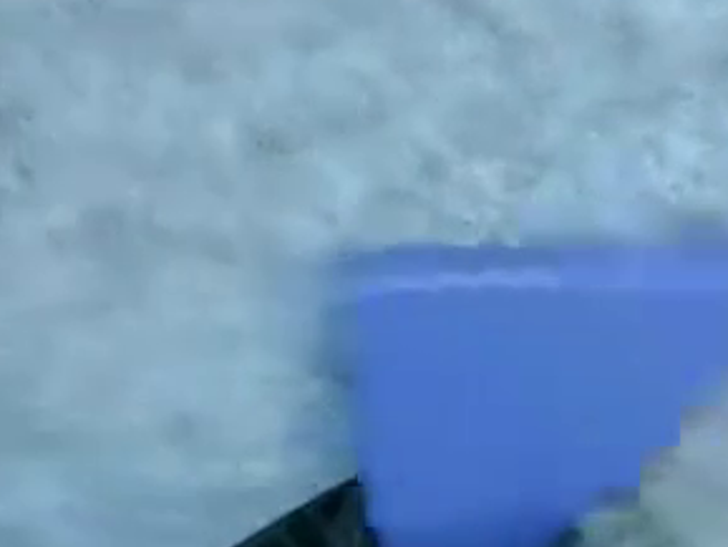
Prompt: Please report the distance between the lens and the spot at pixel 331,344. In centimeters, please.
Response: 11.5 centimetres.

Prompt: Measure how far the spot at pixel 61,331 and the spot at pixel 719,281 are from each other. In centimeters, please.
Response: 6.6 centimetres.

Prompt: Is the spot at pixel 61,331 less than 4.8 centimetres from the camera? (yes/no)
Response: No.

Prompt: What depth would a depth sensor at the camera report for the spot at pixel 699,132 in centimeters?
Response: 10.7 centimetres.

